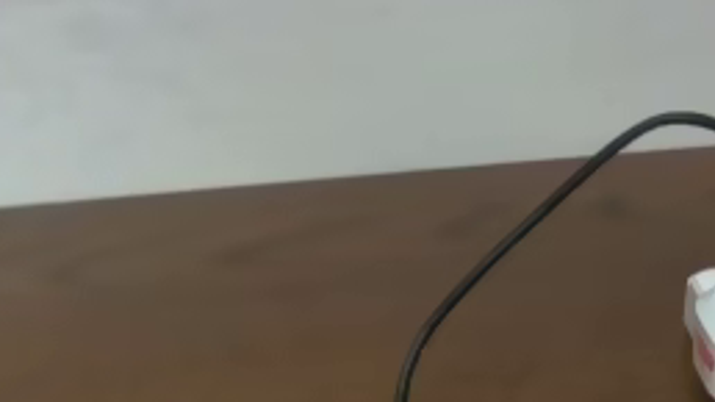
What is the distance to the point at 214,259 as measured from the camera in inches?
21.83

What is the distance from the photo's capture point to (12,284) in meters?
0.563

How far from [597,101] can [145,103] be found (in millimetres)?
302

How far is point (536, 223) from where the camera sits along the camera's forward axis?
520mm

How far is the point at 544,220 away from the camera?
532 mm

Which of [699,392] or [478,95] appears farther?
[478,95]

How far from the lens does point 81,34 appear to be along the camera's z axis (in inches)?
23.90

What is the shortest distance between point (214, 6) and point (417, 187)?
17.2cm

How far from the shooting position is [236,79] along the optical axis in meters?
0.614

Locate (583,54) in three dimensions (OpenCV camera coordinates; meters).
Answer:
(0.148, -0.094, 0.592)

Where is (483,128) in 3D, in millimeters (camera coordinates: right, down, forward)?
(87, -48, 619)

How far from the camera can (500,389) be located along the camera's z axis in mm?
393

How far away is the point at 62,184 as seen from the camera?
653 millimetres

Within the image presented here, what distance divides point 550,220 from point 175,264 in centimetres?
22.8

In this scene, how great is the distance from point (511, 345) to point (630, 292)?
0.075 m

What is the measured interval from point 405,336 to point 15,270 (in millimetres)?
275

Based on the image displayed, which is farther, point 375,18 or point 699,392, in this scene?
point 375,18

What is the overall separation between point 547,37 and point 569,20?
0.056 ft

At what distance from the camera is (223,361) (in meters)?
0.449

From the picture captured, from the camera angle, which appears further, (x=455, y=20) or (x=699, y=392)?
(x=455, y=20)

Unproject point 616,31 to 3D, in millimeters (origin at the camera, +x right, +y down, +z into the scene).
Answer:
(168, -107, 585)
